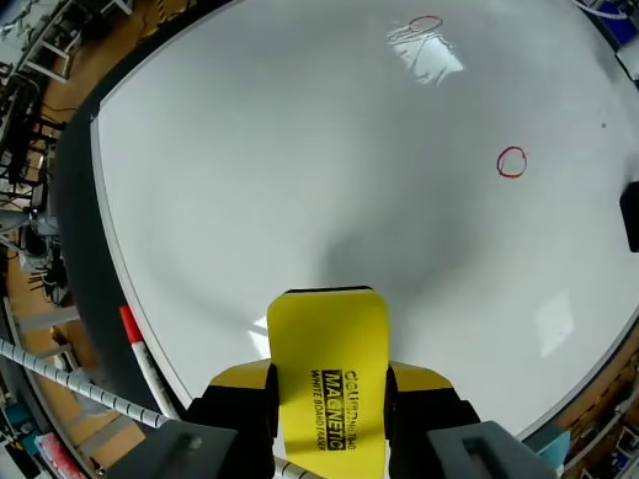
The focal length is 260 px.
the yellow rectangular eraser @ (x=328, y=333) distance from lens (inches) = 3.6
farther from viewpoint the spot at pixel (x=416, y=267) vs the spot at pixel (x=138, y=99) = spot at pixel (x=138, y=99)
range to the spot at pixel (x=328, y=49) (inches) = 7.2
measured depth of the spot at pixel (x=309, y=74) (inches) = 7.2
